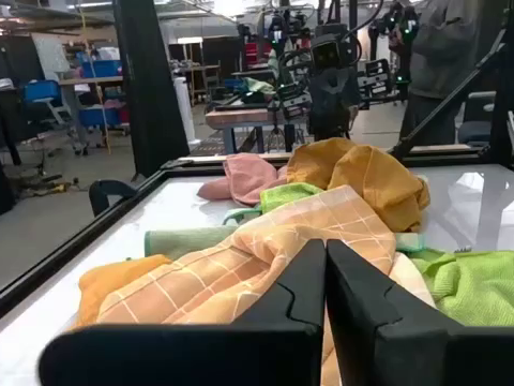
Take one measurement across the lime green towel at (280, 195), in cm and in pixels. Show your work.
True size: about 7.6 cm
Endpoints: (260, 203), (310, 184)
Size in pixels = sqrt((310 - 260)^2 + (203 - 184)^2) = 53 px
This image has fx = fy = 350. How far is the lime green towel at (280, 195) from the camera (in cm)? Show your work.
Depth = focal length * true size / size in pixels = 350 * 7.6 / 53 = 50.2 cm
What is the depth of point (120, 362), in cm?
3.4
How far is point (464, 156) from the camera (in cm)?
76.2
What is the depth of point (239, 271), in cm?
32.4
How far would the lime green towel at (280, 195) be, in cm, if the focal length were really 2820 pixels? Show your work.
Depth = focal length * true size / size in pixels = 2820 * 7.6 / 53 = 404.4 cm
